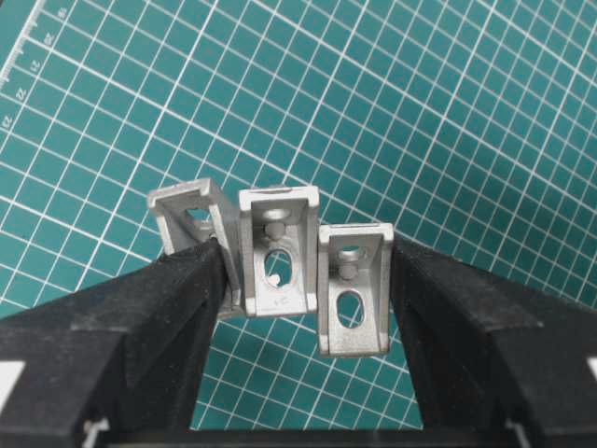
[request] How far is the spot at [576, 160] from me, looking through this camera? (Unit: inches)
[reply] about 10.6 inches
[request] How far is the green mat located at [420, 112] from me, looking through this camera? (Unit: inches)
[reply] about 9.6 inches
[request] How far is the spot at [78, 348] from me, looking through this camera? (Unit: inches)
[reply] about 3.3 inches
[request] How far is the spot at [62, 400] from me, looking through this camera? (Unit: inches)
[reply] about 3.0 inches
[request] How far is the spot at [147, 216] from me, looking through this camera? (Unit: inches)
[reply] about 8.4 inches
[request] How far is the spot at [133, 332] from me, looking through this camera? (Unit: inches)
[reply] about 3.5 inches
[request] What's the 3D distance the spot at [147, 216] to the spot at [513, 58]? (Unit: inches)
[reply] about 6.5 inches
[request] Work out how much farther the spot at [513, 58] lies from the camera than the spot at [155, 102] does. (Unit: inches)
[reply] about 1.8 inches
